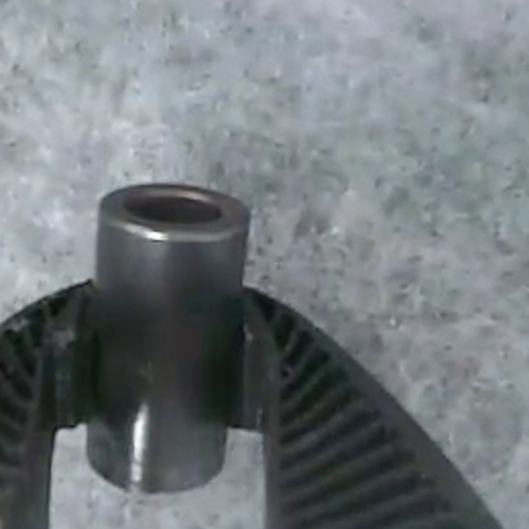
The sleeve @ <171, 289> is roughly 1.9 cm across.
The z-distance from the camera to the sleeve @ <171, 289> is 11.1 cm.
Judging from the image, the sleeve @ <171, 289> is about 3.9 cm long.
